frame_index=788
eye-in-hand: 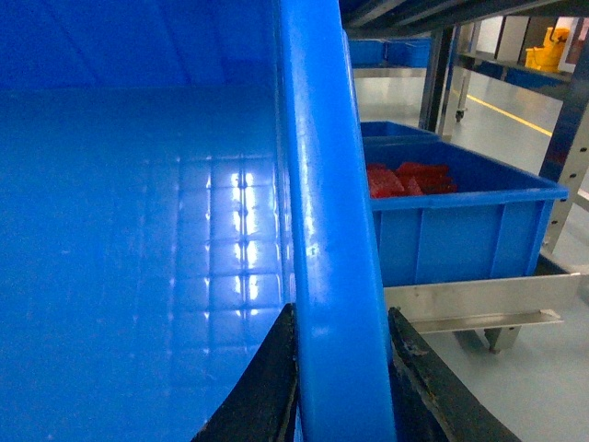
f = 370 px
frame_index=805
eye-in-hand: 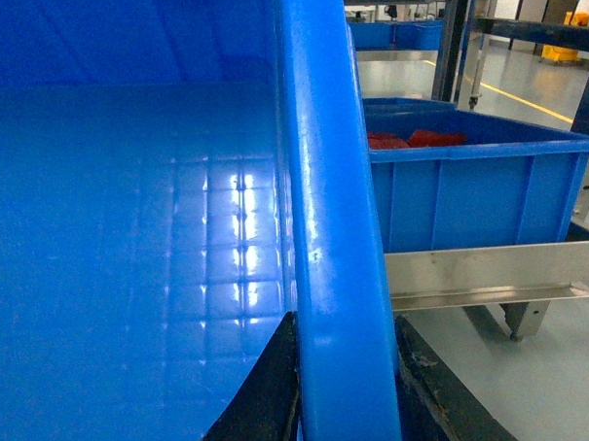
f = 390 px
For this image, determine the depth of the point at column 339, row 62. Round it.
Approximately 10 centimeters
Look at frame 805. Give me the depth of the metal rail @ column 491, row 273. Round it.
Approximately 60 centimeters
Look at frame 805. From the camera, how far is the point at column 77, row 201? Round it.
Approximately 25 centimeters
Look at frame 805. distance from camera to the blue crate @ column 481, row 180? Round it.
Approximately 55 centimeters
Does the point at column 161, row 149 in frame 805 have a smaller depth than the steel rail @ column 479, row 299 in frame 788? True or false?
True
